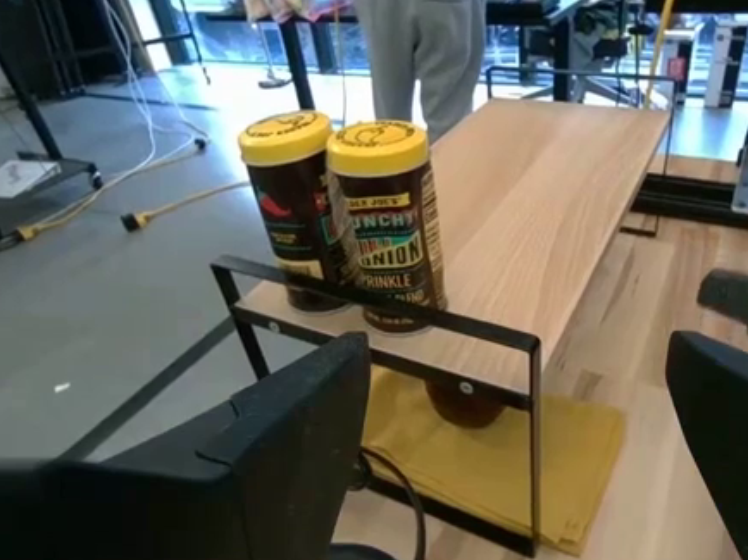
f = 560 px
The gripper tips — how far from the yellow-lidded spice jar at <283, 142>? Give it in cm. Just the number.
Answer: 20.5
Quick one: lateral offset from the jaws to the yellow cloth at <462, 466>? Give it in cm. Just the number. Count left as positive.
Answer: 0.8
How big a vertical shift, in the gripper's frame, aims the gripper at the yellow cloth at <462, 466>? Give it in cm. Just the number. Use signs: + is down.
Answer: 21.6
